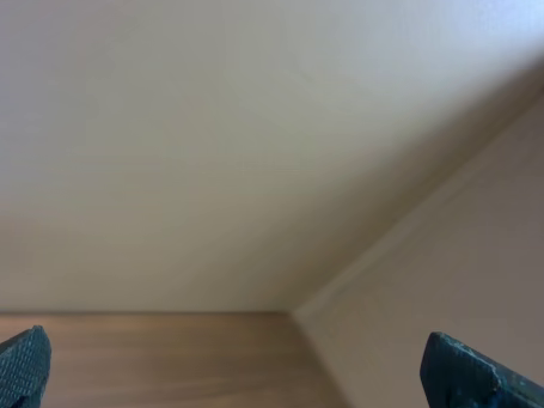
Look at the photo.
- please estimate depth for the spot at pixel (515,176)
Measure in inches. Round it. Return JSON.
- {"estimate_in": 28}
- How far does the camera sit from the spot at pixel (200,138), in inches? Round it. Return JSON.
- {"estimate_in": 13}
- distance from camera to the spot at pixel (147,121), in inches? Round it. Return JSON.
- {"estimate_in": 12}
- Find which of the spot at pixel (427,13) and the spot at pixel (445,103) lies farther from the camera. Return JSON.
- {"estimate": "spot at pixel (445,103)"}
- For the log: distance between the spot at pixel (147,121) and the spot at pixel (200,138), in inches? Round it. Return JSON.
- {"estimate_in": 2}
